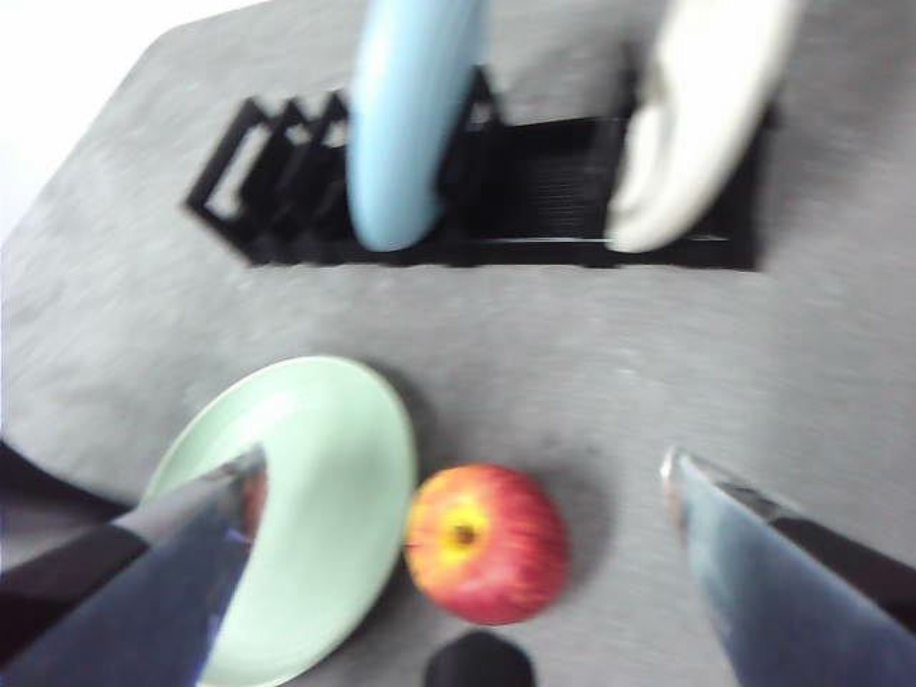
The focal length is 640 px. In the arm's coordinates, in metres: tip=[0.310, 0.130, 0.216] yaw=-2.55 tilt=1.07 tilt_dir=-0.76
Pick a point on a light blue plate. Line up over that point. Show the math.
Light blue plate: pixel (408, 115)
Going straight down, the gripper lands at: (636, 665)
Error right in the image ≈ -0.051 m
Error up in the image ≈ 0.223 m
Image right, in the arm's axes = (cos(yaw), sin(yaw)) = (cos(-2.55), sin(-2.55)) = (-0.830, -0.558)
Image up, in the arm's axes = (-sin(yaw), cos(yaw)) = (0.558, -0.830)
Move = error right × image right + error up × image up = -0.051 × (-0.830, -0.558) + 0.223 × (0.558, -0.830) = (0.167, -0.157) m
New position = tip + move = (0.310, 0.130) + (0.167, -0.157) = (0.477, -0.027) m
Distance to move = √(0.167² + (-0.157)²) = 0.229 m
Lined up before the move (within 0.02 m)? 0.229 ≥ 0.02, so no
